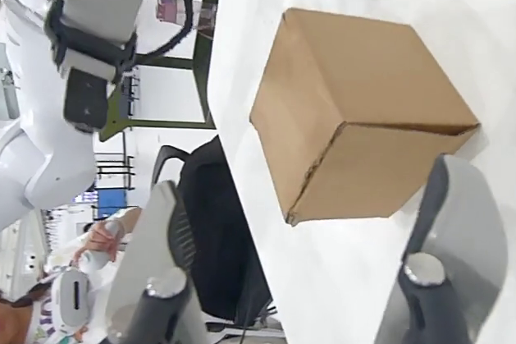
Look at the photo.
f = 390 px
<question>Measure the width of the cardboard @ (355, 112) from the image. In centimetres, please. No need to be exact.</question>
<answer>11 cm.</answer>
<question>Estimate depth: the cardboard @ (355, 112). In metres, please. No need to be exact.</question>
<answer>0.17 m.</answer>
